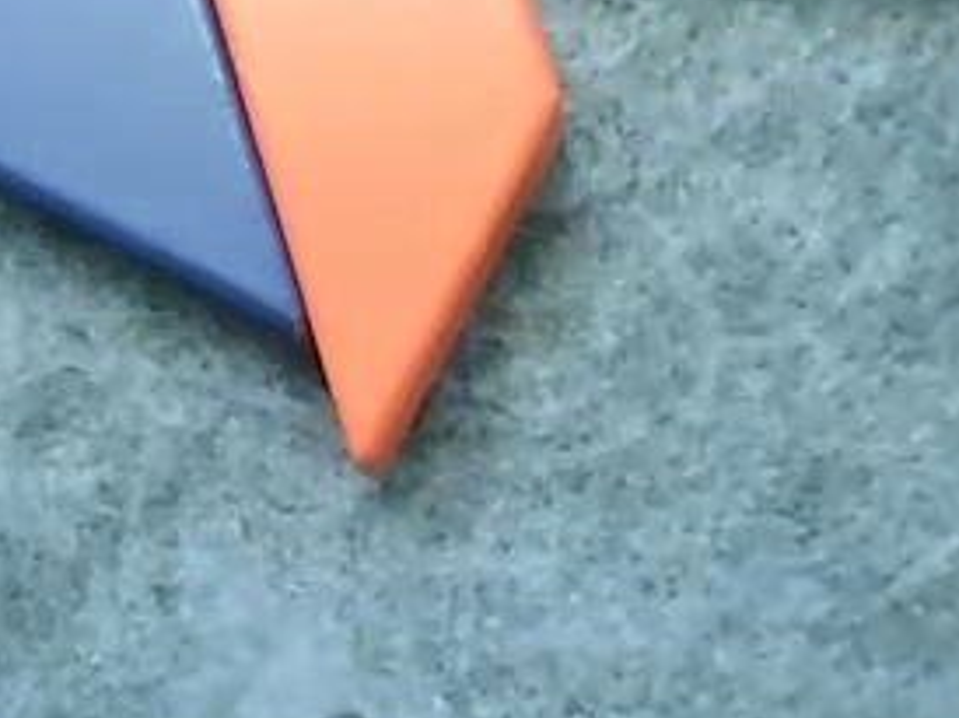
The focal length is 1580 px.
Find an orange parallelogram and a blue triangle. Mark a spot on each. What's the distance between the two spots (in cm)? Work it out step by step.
Orange parallelogram: at (379, 8), depth ≈ 13.2 cm
Blue triangle: at (43, 50), depth ≈ 13.7 cm
Gap in the image plane ≈ 2.9 cm
Depth gap = 13.7 − 13.2 = 0.5 cm
Distance = √(gap in the image plane² + depth gap²) = √(2.9² + 0.5²) = 2.9 cm
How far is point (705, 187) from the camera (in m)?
0.14
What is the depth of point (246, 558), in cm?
14.1
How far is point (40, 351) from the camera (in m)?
0.14
